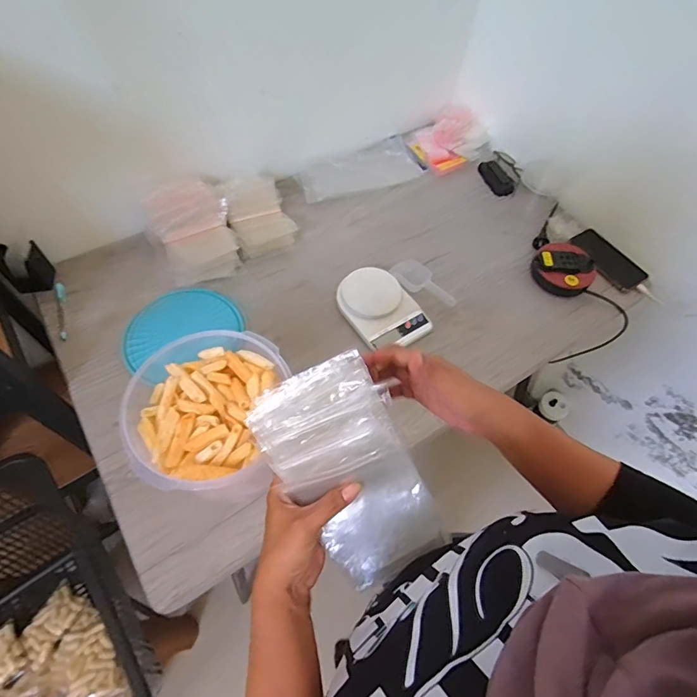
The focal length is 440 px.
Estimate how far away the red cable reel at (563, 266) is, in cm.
90.2
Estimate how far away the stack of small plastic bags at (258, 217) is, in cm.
90.9
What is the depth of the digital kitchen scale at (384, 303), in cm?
83.6
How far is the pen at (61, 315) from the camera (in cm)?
81.8
